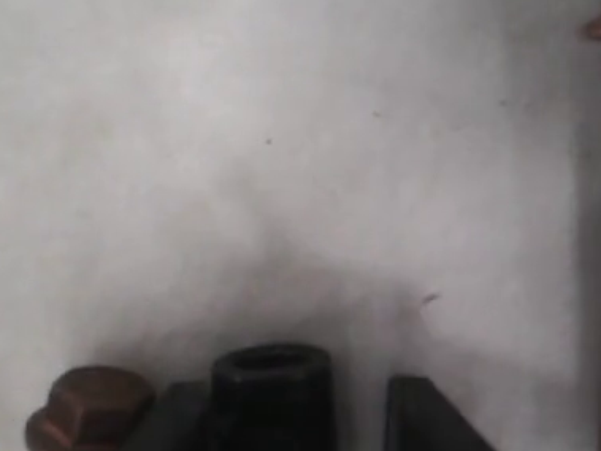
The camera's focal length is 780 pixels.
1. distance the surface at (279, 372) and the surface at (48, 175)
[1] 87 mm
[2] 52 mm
2
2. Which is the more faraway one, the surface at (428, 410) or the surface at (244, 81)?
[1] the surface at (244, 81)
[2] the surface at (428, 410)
1
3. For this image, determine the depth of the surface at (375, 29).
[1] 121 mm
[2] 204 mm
1
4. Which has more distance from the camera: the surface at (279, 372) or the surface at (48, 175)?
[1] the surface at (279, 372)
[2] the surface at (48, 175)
2
